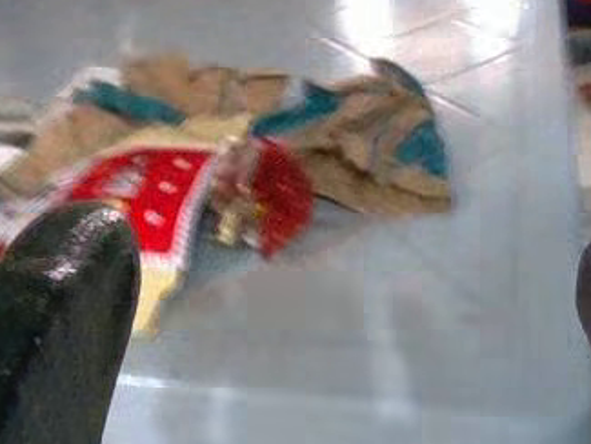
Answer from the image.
I want the one farther from the camera, the spot at pixel column 488, row 432 or the spot at pixel column 475, row 350.
Answer:
The spot at pixel column 475, row 350.
closer to camera: the spot at pixel column 279, row 383 or the spot at pixel column 559, row 33?
Answer:
The spot at pixel column 279, row 383.
whats closer to the camera the spot at pixel column 4, row 273 or the spot at pixel column 60, row 128
Answer:
The spot at pixel column 4, row 273.
Give me the direct distance from the spot at pixel column 475, row 350 to the spot at pixel column 68, row 235. I need it in cm. Say it as you would aloud.
Answer:
Twenty-one centimetres.
Let me know the depth of the spot at pixel column 68, row 235. I need it in cm. Say it as you would aloud.
Answer:
Nine centimetres.
Length of the straight line joining the spot at pixel column 279, row 383 and the spot at pixel column 488, row 432 (cm)? Say it as you would aloud.
Answer:
Eight centimetres.
